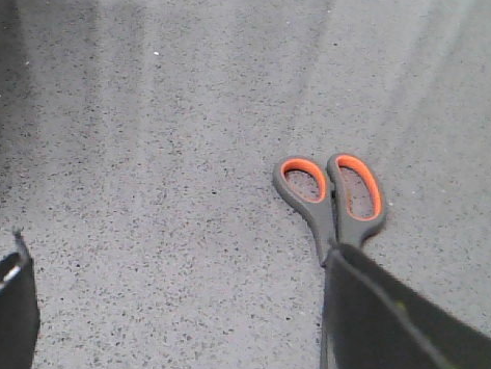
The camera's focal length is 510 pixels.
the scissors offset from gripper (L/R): Right 10.3 centimeters.
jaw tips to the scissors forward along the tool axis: 20.4 centimeters.
